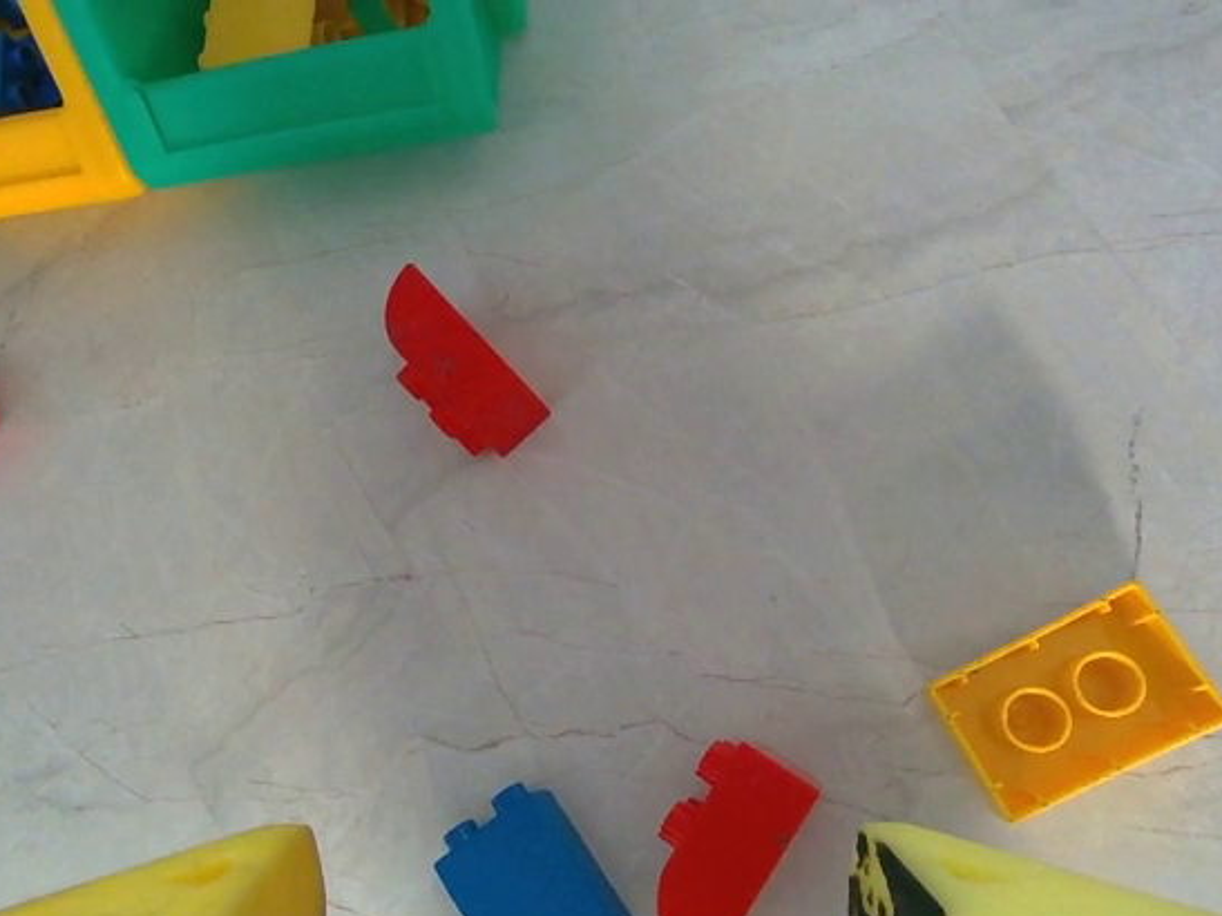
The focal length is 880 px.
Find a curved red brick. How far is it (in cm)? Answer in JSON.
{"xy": [733, 861], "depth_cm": 18.3}
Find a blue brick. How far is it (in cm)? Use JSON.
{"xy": [532, 888], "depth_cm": 20.9}
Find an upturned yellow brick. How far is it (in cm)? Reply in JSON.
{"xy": [1080, 698], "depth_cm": 17.8}
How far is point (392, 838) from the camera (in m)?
0.238
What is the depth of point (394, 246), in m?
0.281
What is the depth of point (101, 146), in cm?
27.2
